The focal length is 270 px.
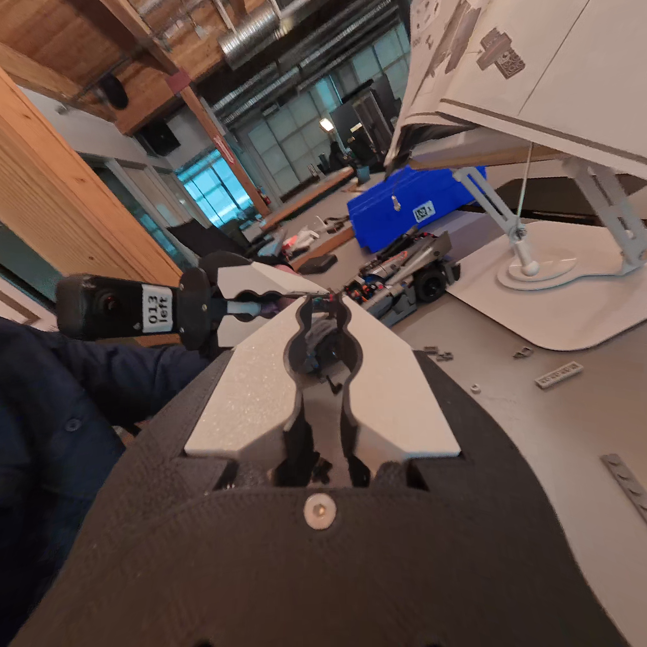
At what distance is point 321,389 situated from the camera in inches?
14.16

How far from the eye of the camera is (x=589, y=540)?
146 mm

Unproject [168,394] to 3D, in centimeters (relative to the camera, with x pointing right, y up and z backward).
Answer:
(-25.5, -11.8, -44.9)

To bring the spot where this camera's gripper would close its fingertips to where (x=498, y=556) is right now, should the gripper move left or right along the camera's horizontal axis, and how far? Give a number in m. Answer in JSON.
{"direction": "right", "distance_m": 0.028}

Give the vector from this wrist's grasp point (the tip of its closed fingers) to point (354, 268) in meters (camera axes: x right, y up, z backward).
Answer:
(0.071, 0.112, -0.479)

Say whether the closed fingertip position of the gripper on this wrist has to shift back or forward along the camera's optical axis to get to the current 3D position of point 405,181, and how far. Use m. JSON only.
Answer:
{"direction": "forward", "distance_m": 0.583}

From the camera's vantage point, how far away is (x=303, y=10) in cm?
350.7

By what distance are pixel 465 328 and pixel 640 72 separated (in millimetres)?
225

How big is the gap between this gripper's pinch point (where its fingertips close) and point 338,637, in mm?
129

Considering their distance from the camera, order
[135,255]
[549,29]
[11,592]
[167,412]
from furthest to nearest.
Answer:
[135,255]
[11,592]
[549,29]
[167,412]

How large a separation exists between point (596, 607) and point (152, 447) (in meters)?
0.09

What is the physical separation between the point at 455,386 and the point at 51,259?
36.64 inches

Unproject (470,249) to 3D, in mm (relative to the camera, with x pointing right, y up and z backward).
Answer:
(234, 118, -433)

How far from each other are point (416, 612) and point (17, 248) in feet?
14.27

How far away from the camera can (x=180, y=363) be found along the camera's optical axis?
0.44 metres

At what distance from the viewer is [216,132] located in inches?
170.74

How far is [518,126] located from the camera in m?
0.15

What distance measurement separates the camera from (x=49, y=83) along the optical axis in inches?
121.94

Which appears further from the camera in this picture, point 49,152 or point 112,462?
point 49,152

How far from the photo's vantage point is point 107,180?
12.399 ft

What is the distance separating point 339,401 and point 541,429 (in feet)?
0.62

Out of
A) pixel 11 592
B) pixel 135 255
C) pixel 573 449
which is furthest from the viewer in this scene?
pixel 135 255

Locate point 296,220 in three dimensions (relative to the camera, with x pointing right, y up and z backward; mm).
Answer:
(-171, 649, -1707)

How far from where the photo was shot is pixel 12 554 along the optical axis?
9.82 inches

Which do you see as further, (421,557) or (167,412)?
(167,412)

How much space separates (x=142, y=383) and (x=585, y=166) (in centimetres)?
57.1

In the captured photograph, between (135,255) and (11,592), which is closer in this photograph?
(11,592)
